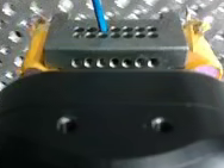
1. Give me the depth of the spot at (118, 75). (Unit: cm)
9.1 centimeters
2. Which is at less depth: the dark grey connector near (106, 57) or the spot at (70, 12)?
The dark grey connector near (106, 57)
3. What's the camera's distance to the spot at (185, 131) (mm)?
74 millimeters
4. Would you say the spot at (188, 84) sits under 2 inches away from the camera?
Nope
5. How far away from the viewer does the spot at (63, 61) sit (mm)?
118 millimeters
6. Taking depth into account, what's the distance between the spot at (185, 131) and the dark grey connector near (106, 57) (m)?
0.051 meters
